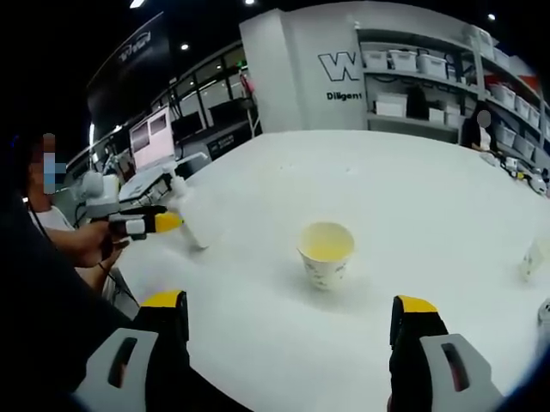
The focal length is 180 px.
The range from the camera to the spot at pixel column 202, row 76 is 301.5 centimeters.
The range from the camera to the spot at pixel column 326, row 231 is 24.7 centimeters.
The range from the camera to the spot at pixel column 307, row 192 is 48.2 centimeters.
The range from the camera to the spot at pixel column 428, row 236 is 27.4 centimeters.
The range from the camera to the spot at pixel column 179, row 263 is 35.0 centimeters.
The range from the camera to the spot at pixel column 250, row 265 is 31.8 centimeters.
